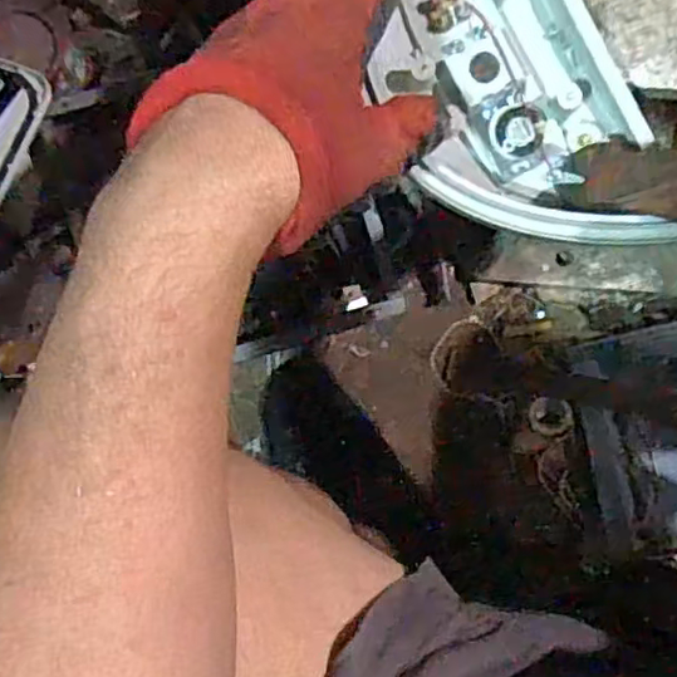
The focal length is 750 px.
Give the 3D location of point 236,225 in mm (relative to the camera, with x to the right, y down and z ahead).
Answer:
(-32, -34, 241)

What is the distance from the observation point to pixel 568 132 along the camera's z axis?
377mm

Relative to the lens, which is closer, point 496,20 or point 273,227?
point 273,227

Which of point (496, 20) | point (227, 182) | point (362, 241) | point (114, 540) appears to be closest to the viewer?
point (114, 540)

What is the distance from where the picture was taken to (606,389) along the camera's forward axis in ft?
2.355

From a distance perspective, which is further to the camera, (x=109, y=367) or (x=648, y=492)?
(x=648, y=492)

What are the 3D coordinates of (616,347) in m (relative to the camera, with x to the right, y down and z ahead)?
(0.265, 0.012, 0.720)

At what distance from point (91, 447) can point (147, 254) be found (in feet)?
0.198

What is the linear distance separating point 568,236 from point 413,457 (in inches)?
16.45

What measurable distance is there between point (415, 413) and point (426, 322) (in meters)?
0.090

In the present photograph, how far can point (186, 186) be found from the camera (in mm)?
233

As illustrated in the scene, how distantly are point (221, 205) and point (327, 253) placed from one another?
456 millimetres

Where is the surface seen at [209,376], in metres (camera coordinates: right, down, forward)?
(-0.042, 0.013, 0.244)

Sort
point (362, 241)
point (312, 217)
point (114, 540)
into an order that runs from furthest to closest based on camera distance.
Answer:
point (362, 241) → point (312, 217) → point (114, 540)

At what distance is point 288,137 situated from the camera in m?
0.251

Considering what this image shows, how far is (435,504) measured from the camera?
28.15 inches

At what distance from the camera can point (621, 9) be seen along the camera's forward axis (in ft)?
1.294

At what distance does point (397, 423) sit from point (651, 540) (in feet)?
0.852

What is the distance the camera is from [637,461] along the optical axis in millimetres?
700

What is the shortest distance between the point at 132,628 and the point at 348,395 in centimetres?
50.8

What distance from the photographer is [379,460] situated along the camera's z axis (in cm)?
71.5

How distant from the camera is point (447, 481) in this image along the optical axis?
72.2 centimetres

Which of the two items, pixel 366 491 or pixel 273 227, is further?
pixel 366 491
